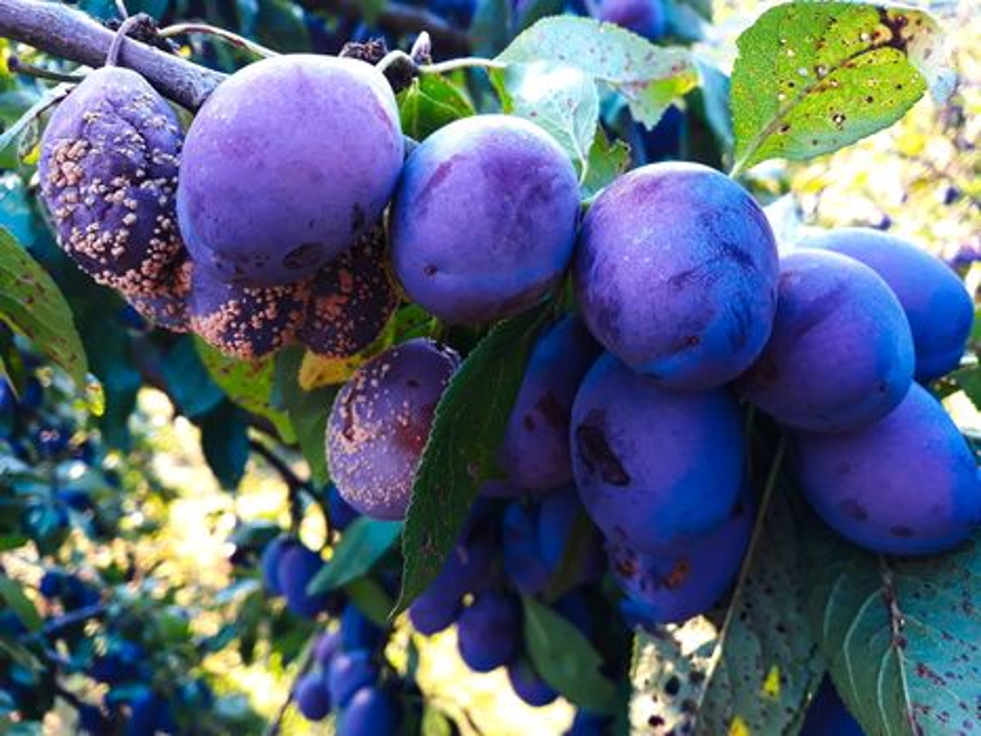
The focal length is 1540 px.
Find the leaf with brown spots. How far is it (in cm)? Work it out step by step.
Pixel: (463, 446)
Opposite edges: (393, 615), (545, 303)
Size in pixels = sqrt((545 - 393)^2 + (615 - 303)^2) = 347 px
Real size ≈ 6.2 cm
Distance = focal length * real size / size in pixels = 1540 * 6.2 / 347 = 27.5 cm
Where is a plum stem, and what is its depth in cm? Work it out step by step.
Pixel: (219, 34)
Opposite edges: (164, 28), (278, 53)
Size in pixels = sqrt((278 - 164)^2 + (53 - 28)^2) = 117 px
Real size ≈ 2.1 cm
Distance = focal length * real size / size in pixels = 1540 * 2.1 / 117 = 27.6 cm
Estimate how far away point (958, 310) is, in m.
0.30
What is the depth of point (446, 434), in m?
0.27
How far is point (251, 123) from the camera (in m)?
0.24
